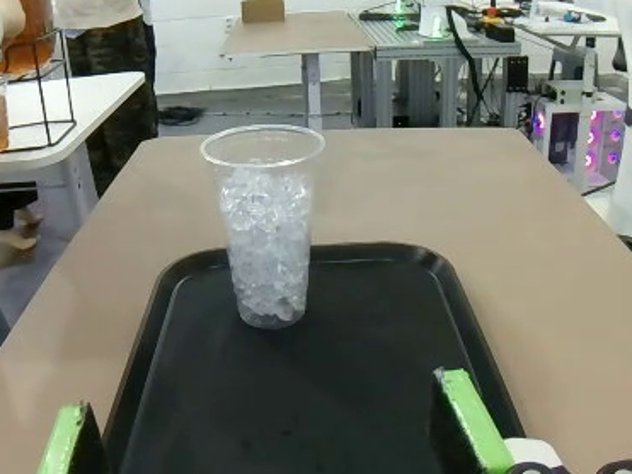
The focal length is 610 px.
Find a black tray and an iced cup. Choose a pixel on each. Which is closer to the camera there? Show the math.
Black tray: pixel (271, 450), depth ≈ 37.6 cm
Iced cup: pixel (263, 164), depth ≈ 42.0 cm
Comparison: 37.6 < 42.0
Answer: black tray
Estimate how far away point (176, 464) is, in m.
0.37
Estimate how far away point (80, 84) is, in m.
1.31
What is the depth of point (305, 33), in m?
2.72
